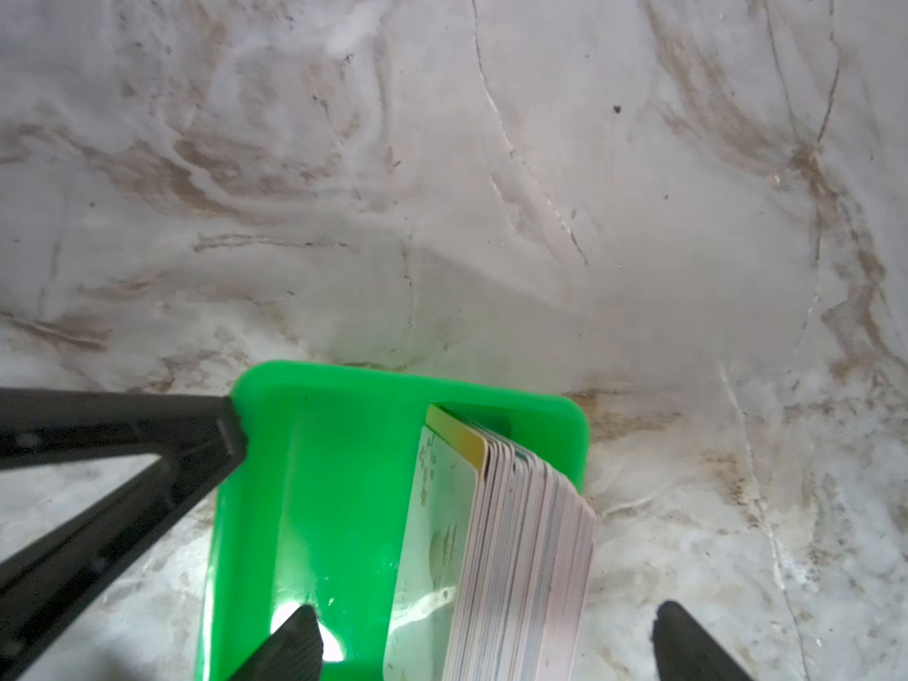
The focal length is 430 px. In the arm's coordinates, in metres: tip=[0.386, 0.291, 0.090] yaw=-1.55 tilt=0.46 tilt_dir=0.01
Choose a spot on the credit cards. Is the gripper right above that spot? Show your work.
Credit cards: pixel (509, 586)
Where the gripper would land: (484, 600)
Error right in the image: about 0.006 m
Error up in the image: about 0.003 m
Image right, in the arm's axes = (cos(yaw), sin(yaw)) = (cos(-1.55), sin(-1.55)) = (0.021, -1.000)
Image up, in the arm's axes = (-sin(yaw), cos(yaw)) = (1.000, 0.021)
Move = error right * image right + error up * image up = 0.006 * (0.021, -1.000) + 0.003 * (1.000, 0.021) = (0.003, -0.006) m
New position = tip + move = (0.386, 0.291) + (0.003, -0.006) = (0.389, 0.285) m
Distance to move = sqrt(0.003^2 + (-0.006)^2) = 0.007 m
Lined up (within 0.02 m)? 0.007 < 0.02, so yes
